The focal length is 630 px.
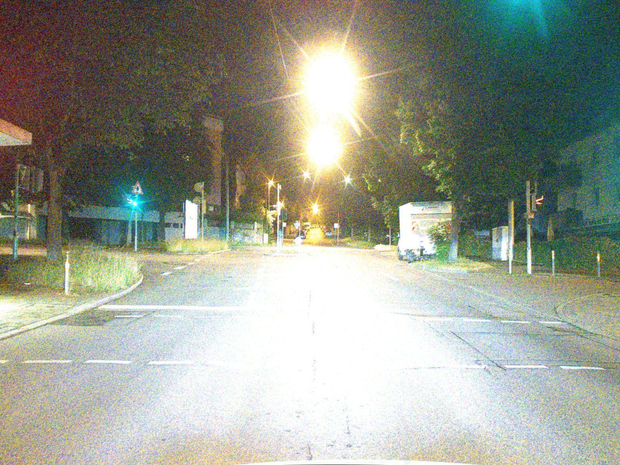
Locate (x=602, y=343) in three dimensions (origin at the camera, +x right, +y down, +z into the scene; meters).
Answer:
(4.27, 1.54, 8.99)

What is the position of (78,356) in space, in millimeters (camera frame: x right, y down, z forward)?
(-2837, 1453, 7790)

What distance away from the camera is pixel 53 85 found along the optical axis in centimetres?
1630

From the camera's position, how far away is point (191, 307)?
41.8 feet

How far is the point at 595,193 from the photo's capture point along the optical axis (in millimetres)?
41832

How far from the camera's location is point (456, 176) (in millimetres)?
27579

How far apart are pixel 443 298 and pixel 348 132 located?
102ft

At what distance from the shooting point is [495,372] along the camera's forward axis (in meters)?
7.01

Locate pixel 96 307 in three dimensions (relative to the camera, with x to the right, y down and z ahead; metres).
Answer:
(-4.22, 1.41, 12.54)

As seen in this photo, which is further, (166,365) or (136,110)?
(136,110)

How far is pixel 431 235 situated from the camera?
1238 inches

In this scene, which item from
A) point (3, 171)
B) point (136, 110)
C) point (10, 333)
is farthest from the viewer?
point (3, 171)

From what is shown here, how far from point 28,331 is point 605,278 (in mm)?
18594

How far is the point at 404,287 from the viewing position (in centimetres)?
1799

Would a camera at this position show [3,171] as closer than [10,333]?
No

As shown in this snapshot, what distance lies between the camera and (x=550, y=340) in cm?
916

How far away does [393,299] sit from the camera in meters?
14.9

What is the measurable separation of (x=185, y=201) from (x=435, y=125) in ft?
109

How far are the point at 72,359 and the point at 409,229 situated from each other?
26449mm

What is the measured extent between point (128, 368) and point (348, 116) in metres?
39.8

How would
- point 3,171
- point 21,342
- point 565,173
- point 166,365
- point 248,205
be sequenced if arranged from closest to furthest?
point 166,365, point 21,342, point 3,171, point 565,173, point 248,205

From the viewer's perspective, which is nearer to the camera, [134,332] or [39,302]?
[134,332]

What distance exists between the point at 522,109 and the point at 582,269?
681cm
